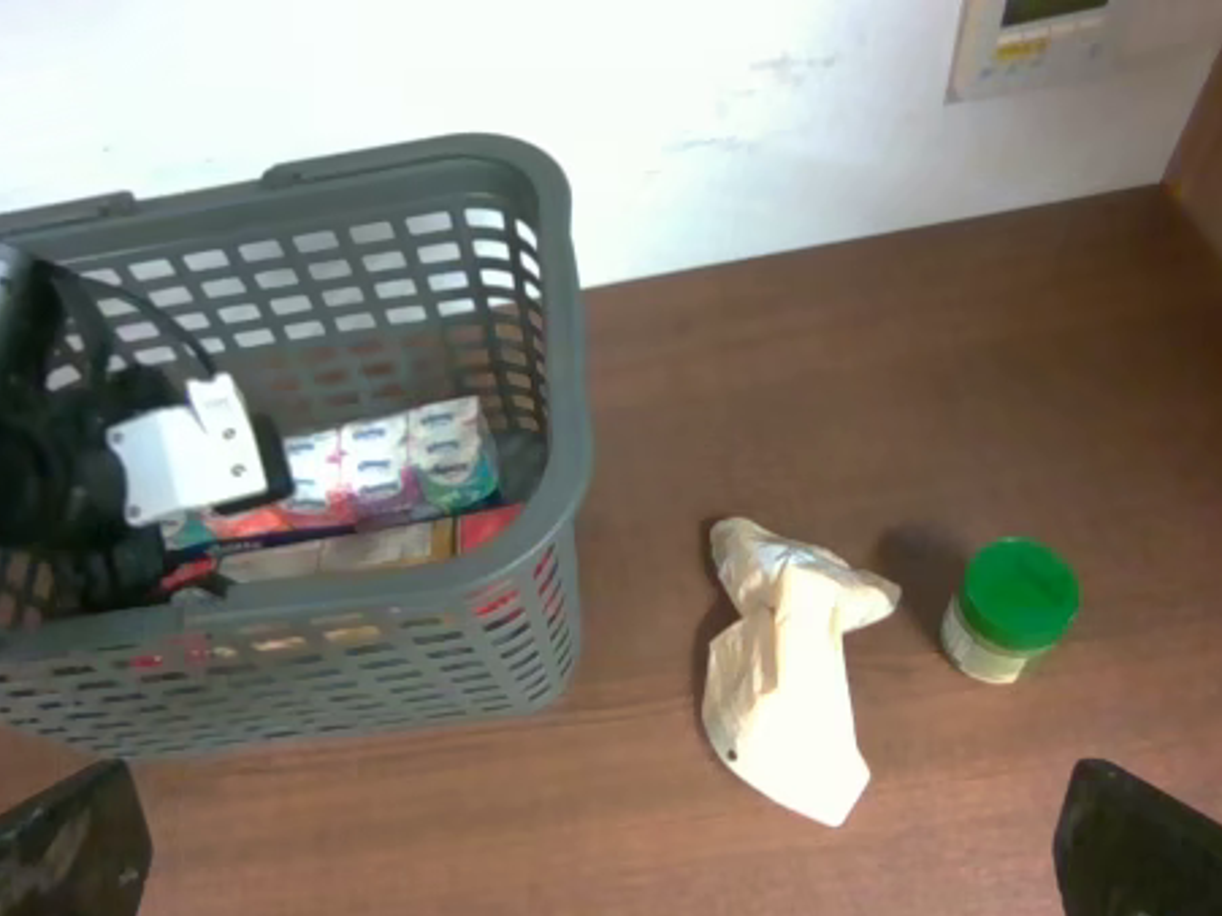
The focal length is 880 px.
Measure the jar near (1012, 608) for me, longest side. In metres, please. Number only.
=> 0.097
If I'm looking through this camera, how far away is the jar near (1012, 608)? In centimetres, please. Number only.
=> 51.9
